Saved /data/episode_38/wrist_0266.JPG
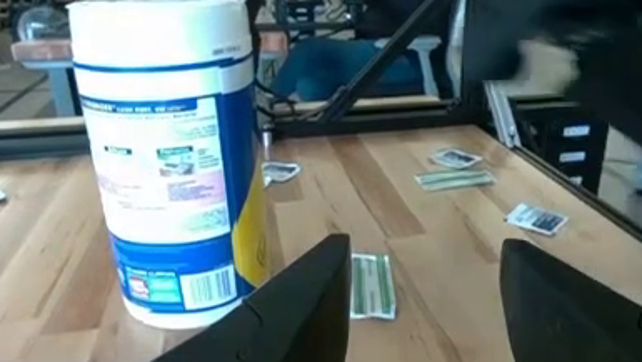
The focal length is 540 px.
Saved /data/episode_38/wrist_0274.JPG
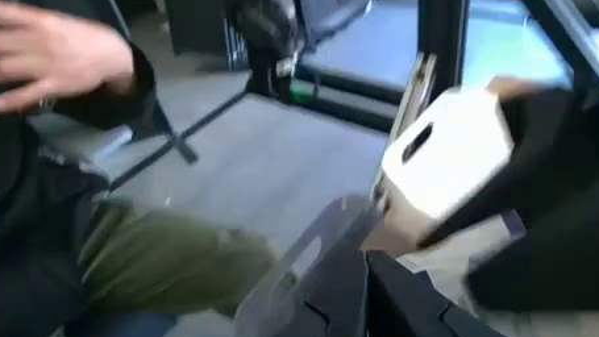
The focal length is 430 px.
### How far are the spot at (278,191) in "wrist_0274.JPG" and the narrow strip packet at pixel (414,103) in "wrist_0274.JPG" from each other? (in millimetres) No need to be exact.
1348 mm

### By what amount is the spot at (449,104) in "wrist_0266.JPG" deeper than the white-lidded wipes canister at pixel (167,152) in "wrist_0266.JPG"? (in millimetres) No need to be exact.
508 mm

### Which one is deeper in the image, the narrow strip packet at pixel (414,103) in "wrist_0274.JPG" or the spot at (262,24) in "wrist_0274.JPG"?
The spot at (262,24) in "wrist_0274.JPG"

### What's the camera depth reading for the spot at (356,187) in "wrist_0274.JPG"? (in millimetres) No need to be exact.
1668 mm

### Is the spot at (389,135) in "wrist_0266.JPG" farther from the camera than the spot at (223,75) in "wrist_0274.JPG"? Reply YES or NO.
NO

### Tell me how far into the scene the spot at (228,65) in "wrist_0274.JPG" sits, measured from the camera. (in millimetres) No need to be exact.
2681 mm

